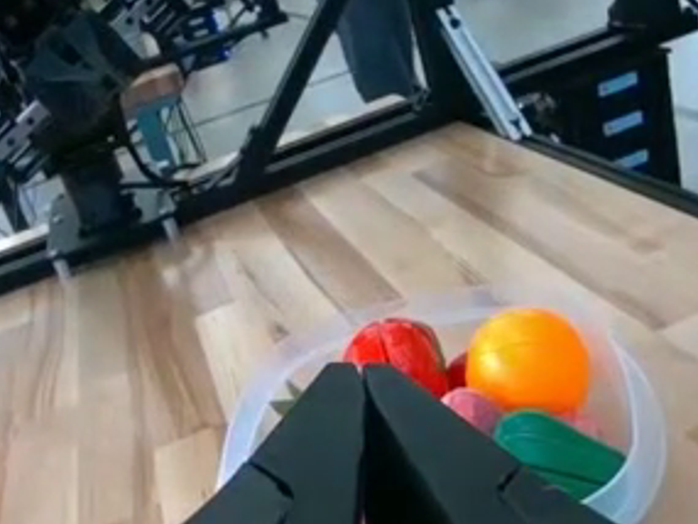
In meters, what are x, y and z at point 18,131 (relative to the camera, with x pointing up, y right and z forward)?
(0.093, -0.234, 0.545)

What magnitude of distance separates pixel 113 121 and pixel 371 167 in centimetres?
23.7

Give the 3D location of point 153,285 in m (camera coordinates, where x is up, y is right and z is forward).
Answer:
(-0.019, -0.161, 0.639)

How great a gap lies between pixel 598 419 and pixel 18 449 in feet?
1.103

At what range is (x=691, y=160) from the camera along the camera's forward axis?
8.112 feet

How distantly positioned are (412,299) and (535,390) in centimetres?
18.0

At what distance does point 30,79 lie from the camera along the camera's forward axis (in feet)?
1.738

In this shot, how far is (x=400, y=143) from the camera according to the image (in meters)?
0.790

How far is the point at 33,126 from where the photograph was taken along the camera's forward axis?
544 mm

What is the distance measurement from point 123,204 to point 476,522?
70.3 cm

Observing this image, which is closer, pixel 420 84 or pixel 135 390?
pixel 135 390

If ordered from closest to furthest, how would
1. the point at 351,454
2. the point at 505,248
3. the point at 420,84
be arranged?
1. the point at 351,454
2. the point at 505,248
3. the point at 420,84

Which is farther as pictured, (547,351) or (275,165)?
(275,165)

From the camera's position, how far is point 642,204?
21.14 inches

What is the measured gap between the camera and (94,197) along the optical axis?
0.710 metres

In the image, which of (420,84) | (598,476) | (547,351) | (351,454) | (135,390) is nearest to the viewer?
(351,454)

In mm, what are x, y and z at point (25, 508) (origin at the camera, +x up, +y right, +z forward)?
(-132, -174, 414)

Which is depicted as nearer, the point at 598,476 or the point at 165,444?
the point at 598,476

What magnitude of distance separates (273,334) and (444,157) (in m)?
0.278

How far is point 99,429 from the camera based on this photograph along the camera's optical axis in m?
0.465

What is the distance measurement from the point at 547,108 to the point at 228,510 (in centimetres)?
80.8

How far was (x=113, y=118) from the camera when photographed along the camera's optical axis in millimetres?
660

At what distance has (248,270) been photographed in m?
0.614
